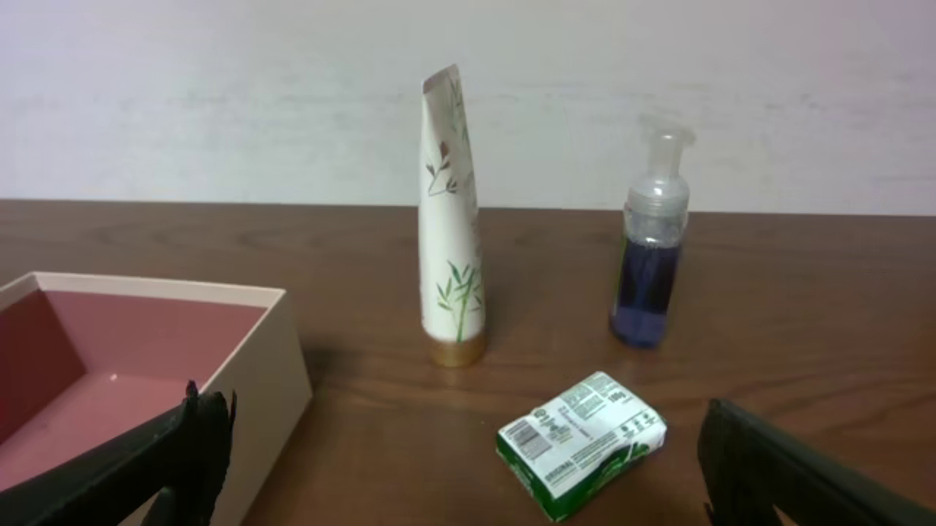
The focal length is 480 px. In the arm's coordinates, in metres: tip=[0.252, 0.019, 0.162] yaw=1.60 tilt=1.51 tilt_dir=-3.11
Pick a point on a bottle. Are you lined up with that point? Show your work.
Bottle: at (658, 196)
Spot straight below the gripper: below the picture
Gap right in the picture ≈ 0.131 m
Gap up in the picture ≈ 0.247 m
Picture right, in the arm's axes = (cos(yaw), sin(yaw)) = (cos(1.60), sin(1.60)) = (-0.029, 1.000)
Picture up, in the arm's axes = (-sin(yaw), cos(yaw)) = (-1.000, -0.029)
Move = gap right × picture right + gap up × picture up = 0.131 × (-0.029, 1.000) + 0.247 × (-1.000, -0.029) = (-0.251, 0.124) m
Target = tip + move = (0.252, 0.019) + (-0.251, 0.124) = (0.001, 0.143) m
Distance to move = √((-0.251)² + 0.124²) = 0.280 m
Lined up (within 0.02 m)? 0.280 ≥ 0.02, so no
